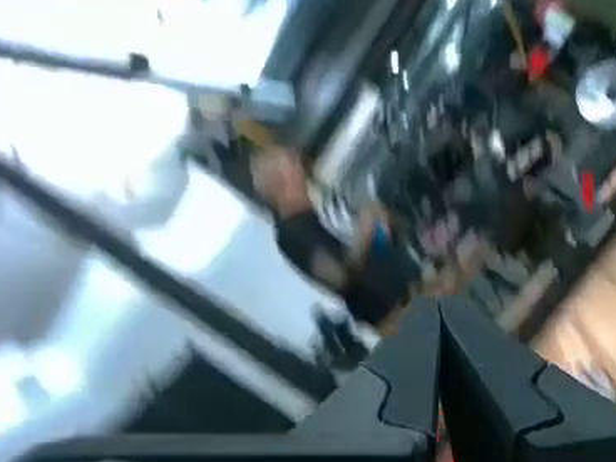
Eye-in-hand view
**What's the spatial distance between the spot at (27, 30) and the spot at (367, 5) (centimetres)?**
My estimate is 274.0 cm.

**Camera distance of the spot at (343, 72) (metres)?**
4.962 m.

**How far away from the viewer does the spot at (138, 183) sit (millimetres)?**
Close to 4129 mm.

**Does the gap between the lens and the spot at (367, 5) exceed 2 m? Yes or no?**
Yes.

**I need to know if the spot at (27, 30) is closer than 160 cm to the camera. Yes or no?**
No.

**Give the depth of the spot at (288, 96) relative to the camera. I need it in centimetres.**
Estimated at 504.3 cm.

